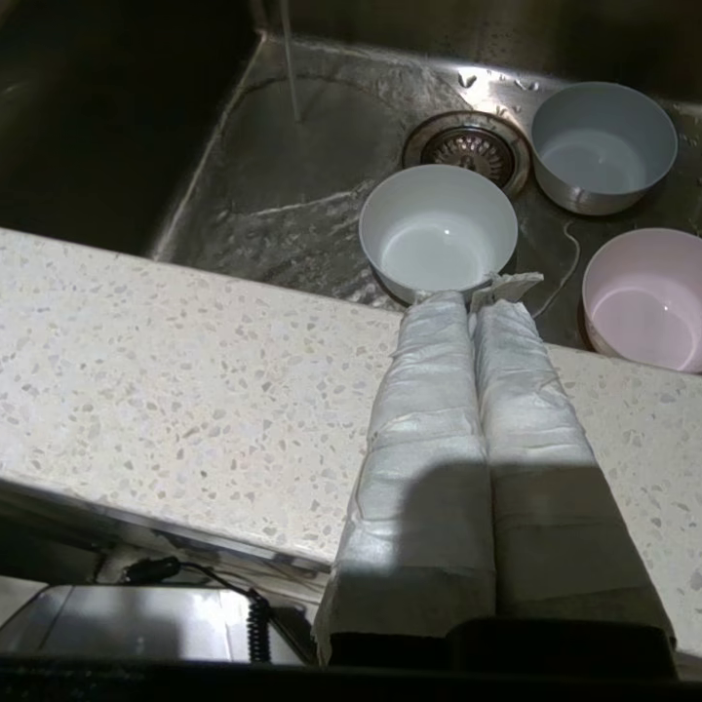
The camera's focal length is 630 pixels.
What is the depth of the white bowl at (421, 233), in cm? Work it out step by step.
Physical span ≈ 12.7 cm
Opposite edges: (362, 244), (515, 216)
Span in the image = sqrt((515 - 362)^2 + (244 - 216)^2) = 156 px
Depth = focal length * physical span / span in the image = 630 * 12.7 / 156 = 51.3 cm
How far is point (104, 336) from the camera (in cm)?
23.7
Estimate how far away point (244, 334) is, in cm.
23.6
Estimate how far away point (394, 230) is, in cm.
53.2
